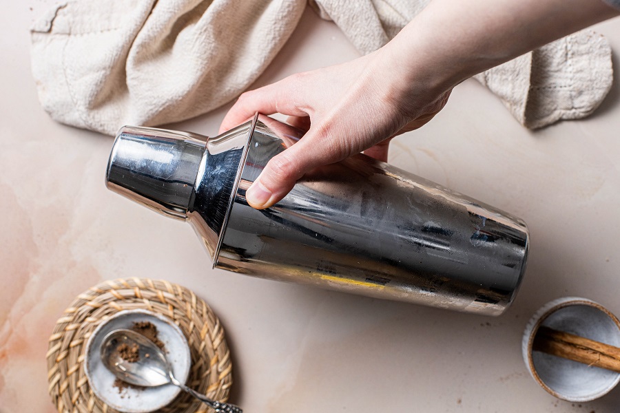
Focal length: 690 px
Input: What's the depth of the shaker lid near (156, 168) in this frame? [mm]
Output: 558
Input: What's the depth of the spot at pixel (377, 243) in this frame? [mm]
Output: 578
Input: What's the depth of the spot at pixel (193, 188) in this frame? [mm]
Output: 560
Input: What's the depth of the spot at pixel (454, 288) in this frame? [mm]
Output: 613
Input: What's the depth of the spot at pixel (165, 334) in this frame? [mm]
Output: 735
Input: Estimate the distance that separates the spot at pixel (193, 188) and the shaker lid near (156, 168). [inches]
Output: 1.3
